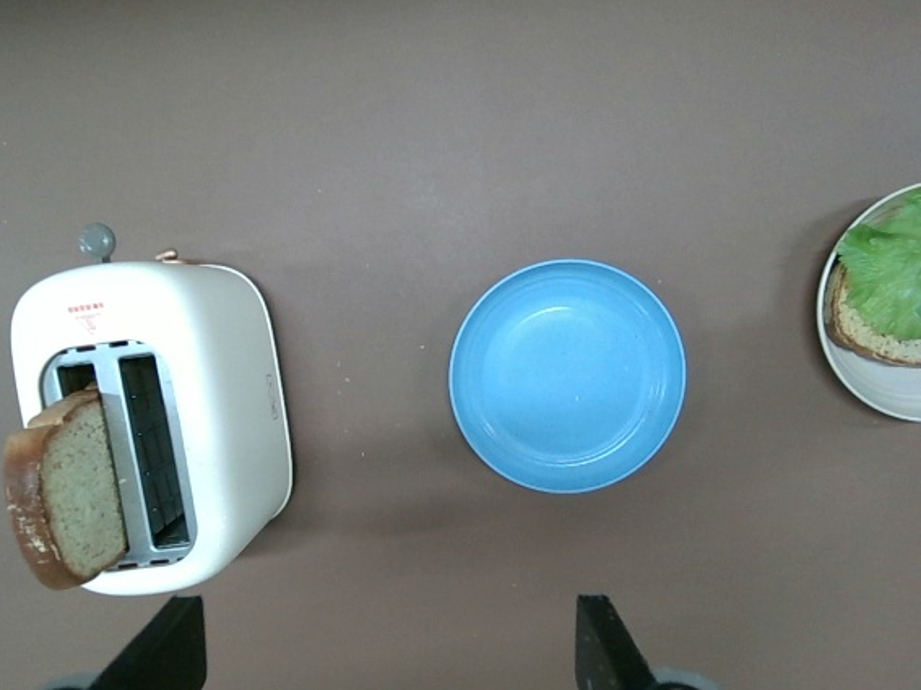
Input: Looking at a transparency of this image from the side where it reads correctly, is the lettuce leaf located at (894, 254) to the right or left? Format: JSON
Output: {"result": "right"}
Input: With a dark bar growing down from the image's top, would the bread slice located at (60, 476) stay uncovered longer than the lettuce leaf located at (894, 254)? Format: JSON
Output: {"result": "yes"}
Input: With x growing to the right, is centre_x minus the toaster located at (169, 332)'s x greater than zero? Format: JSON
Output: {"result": "yes"}
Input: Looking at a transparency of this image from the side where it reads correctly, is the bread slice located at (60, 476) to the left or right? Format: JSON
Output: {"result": "left"}
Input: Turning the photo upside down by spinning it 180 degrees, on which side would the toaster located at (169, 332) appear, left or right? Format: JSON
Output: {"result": "right"}
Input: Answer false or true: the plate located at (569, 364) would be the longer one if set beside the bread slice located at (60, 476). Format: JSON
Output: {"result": "true"}
